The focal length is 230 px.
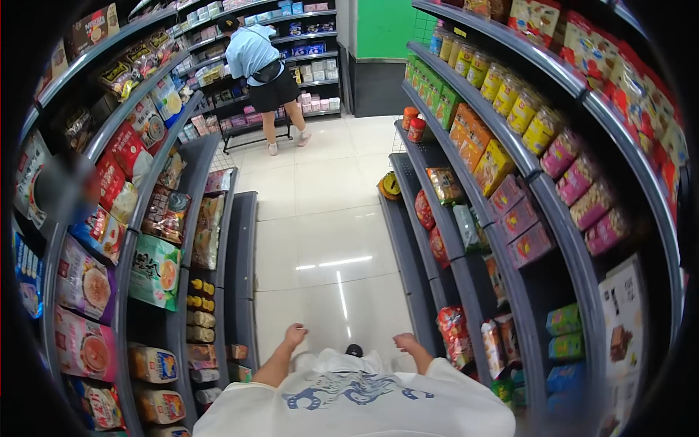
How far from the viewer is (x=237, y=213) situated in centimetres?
164.3

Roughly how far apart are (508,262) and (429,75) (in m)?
0.791

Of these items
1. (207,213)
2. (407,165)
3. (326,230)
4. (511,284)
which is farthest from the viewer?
(326,230)

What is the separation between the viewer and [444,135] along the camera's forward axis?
80.0cm

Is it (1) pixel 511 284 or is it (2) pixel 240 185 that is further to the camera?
(2) pixel 240 185

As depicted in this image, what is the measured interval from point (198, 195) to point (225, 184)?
1.509ft

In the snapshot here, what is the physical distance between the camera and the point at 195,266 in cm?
106.4

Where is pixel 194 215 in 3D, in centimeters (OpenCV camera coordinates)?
(-78.7, -1.2, 89.5)

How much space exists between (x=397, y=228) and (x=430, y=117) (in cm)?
91.4

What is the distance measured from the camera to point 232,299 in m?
1.238

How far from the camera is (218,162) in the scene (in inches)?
57.20

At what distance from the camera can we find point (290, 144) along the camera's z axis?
233.4cm

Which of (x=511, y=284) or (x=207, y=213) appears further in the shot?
(x=207, y=213)

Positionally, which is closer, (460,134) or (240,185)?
(460,134)

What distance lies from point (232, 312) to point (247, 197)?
3.115 feet

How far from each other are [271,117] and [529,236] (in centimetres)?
218.1

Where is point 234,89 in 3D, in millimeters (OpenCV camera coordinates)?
(-1464, -1568, 2119)

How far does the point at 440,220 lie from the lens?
0.938 m

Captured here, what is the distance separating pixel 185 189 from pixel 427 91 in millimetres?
1328

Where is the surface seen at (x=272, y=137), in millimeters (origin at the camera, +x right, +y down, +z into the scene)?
(-858, -842, 2114)

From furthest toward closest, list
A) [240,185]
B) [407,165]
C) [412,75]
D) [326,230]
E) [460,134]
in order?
[240,185] → [326,230] → [407,165] → [412,75] → [460,134]

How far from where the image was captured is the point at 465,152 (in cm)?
67.4

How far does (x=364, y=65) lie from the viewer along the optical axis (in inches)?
77.56
